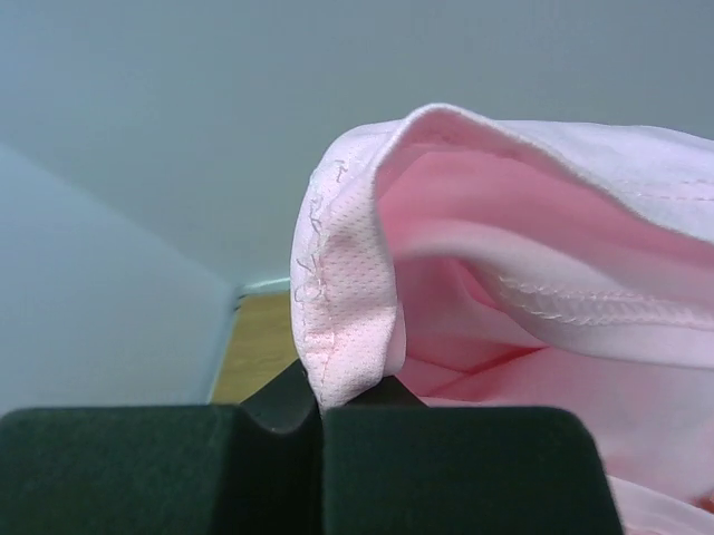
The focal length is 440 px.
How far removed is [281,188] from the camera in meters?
0.69

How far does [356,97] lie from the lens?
0.51 meters

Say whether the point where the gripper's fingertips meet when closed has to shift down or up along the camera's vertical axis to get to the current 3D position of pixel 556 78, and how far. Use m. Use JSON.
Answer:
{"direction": "up", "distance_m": 0.215}

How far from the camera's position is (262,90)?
1.733 ft

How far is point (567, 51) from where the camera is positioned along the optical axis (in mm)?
416

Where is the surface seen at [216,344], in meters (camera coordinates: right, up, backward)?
(-0.333, -0.175, -1.017)

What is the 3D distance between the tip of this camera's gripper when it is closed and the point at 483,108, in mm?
424

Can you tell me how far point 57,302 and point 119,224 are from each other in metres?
0.19

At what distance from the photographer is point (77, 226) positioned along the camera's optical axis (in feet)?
2.58

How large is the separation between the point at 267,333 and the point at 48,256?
417 mm

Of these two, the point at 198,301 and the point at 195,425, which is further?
the point at 198,301

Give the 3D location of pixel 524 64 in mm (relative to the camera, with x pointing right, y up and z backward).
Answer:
(165, 207, -436)

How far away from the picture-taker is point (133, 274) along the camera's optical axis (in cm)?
86.5

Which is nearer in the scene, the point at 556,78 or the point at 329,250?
the point at 329,250

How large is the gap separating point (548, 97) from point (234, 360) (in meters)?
0.77

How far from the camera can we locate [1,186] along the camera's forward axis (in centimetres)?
69.5

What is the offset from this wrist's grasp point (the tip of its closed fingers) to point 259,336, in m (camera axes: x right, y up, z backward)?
(-0.211, -0.123, -0.794)

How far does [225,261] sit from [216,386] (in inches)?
10.65

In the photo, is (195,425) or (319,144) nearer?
(195,425)

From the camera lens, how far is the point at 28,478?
0.101 feet

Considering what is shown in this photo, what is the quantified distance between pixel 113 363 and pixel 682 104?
3.079 ft

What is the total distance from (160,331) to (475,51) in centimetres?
78.5

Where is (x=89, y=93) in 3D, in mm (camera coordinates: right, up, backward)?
(-364, 238, -583)

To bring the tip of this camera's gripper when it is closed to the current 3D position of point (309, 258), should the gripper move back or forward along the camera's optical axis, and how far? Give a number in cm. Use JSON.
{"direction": "back", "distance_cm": 6.1}

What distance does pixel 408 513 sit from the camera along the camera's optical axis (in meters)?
0.03

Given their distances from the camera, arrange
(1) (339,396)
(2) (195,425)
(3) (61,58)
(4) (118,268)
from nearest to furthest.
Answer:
(2) (195,425)
(1) (339,396)
(3) (61,58)
(4) (118,268)

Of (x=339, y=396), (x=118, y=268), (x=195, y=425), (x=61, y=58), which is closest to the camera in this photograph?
(x=195, y=425)
